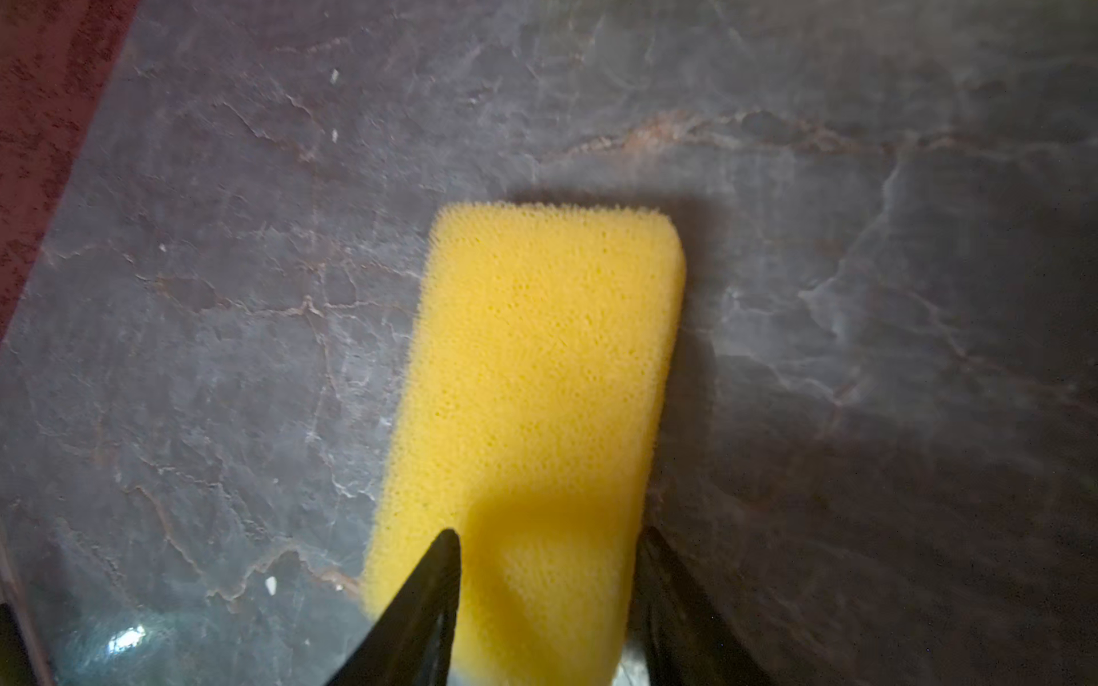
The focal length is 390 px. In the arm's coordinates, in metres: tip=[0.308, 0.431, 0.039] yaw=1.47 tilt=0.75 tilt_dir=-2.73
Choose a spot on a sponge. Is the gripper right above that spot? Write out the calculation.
Sponge: pixel (534, 385)
Spot straight below the gripper: (537, 554)
Error right in the image ≈ 0.000 m
Error up in the image ≈ 0.038 m
Image right, in the arm's axes = (cos(yaw), sin(yaw)) = (cos(1.47), sin(1.47)) = (0.101, 0.995)
Image up, in the arm's axes = (-sin(yaw), cos(yaw)) = (-0.995, 0.101)
Move = error right · image right + error up · image up = 0.000 · (0.101, 0.995) + 0.038 · (-0.995, 0.101) = (-0.038, 0.004) m
New position = tip + move = (0.308, 0.431) + (-0.038, 0.004) = (0.270, 0.435) m
Length of the move = √((-0.038)² + 0.004²) = 0.038 m
Lined up (within 0.02 m)? 0.038 ≥ 0.02, so no
